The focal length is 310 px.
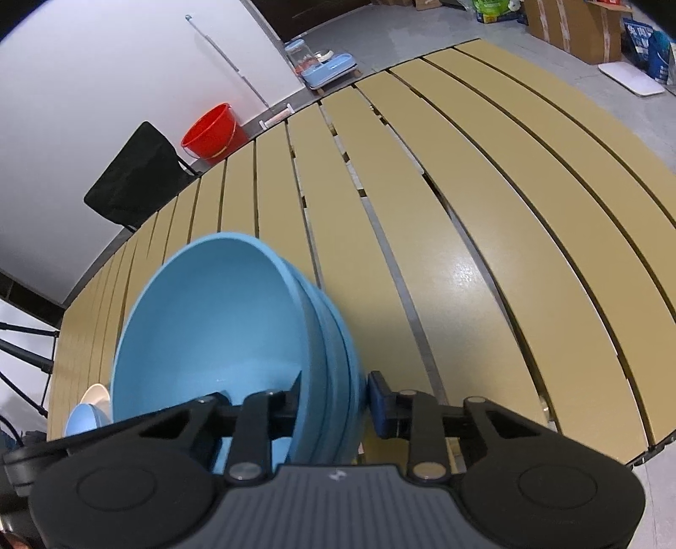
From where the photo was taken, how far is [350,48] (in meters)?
1.695

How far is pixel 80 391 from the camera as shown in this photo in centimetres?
41.6

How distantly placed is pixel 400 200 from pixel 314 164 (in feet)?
0.426

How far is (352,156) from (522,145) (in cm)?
17.4

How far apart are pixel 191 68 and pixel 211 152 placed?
1.698ft

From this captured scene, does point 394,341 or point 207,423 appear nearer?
point 207,423

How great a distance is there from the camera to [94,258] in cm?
195.7

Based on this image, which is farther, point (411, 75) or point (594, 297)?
point (411, 75)

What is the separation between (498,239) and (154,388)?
9.84 inches

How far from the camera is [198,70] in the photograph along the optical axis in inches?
45.39

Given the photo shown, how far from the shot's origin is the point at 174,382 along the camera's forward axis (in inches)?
6.91

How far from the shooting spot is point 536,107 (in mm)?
226

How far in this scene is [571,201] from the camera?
0.181 metres

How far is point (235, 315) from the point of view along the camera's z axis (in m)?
0.182

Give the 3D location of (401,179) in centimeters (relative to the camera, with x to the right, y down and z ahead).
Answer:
(5.5, -11.3, 26.2)

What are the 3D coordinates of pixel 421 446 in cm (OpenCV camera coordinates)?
(1.9, 3.3, 6.7)

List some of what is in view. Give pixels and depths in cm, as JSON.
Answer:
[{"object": "black chair", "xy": [135, 173], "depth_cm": 84.0}, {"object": "small blue bowl", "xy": [86, 416], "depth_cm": 30.5}, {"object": "red bucket", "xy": [213, 131], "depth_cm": 124.2}]

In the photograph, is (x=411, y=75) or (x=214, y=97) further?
(x=214, y=97)
